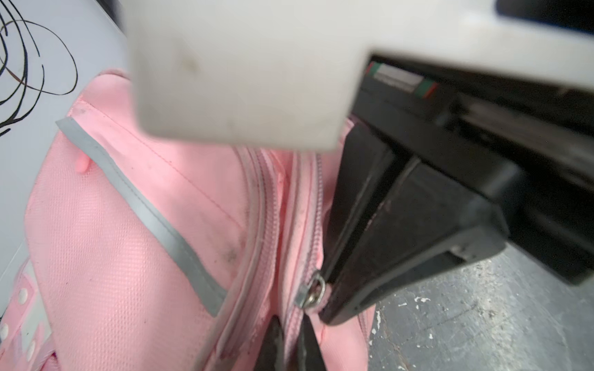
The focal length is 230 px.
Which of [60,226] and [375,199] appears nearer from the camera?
[375,199]

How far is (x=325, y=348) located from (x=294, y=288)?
0.117 ft

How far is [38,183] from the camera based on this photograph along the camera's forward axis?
17.2 cm

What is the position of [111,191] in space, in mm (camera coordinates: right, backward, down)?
(-116, -141, 3)

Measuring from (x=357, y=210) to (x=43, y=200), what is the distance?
0.226 metres

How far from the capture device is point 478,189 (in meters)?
0.057

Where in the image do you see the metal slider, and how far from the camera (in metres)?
[310, 292], 0.084 metres

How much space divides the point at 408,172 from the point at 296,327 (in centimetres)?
6.2

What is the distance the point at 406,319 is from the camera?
204mm

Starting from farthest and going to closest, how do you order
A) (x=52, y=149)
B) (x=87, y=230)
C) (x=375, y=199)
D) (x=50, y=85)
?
(x=50, y=85) → (x=52, y=149) → (x=87, y=230) → (x=375, y=199)

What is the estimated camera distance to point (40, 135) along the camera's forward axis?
420mm

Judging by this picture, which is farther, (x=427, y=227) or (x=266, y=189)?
(x=266, y=189)

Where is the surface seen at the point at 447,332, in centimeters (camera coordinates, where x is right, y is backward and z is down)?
(12.5, -19.3, 11.5)

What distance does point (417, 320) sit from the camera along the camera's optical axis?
20.2 centimetres

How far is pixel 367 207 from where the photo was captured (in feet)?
0.293

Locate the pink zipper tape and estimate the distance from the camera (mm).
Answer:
[293,256], 85 mm

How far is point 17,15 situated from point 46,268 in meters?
0.529

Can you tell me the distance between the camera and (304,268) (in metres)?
0.085

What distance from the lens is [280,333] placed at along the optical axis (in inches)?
3.10
